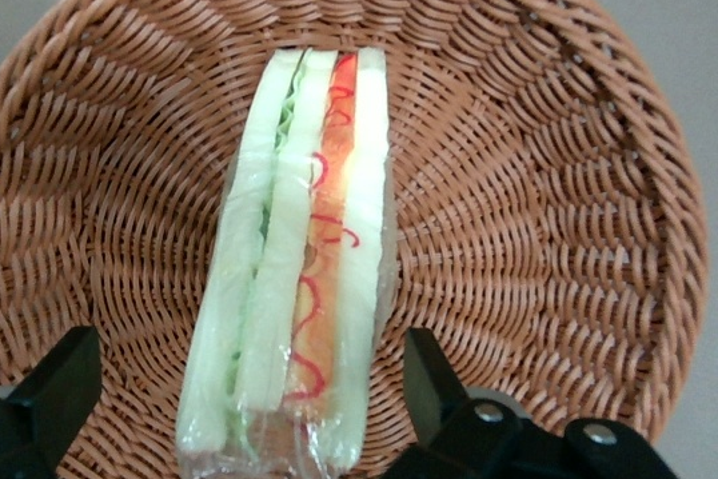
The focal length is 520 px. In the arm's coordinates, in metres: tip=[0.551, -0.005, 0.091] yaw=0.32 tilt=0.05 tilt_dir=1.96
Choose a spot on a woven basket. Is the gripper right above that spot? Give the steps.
Woven basket: at (103, 175)
Going straight down, the gripper lands at: (256, 335)
Offset right in the picture ~ -0.075 m
Offset up in the picture ~ 0.042 m
Picture right, in the arm's axes = (cos(yaw), sin(yaw)) = (cos(0.32), sin(0.32)) = (0.949, 0.315)
Picture up, in the arm's axes = (-sin(yaw), cos(yaw)) = (-0.315, 0.949)
Move = offset right * picture right + offset up * picture up = -0.075 * (0.949, 0.315) + 0.042 * (-0.315, 0.949) = (-0.084, 0.016) m
Goal = tip + move = (0.551, -0.005) + (-0.084, 0.016) = (0.467, 0.011) m
Distance to move = sqrt((-0.084)**2 + 0.016**2) = 0.086 m
Lined up (within 0.02 m)? 0.086 >= 0.02, so no
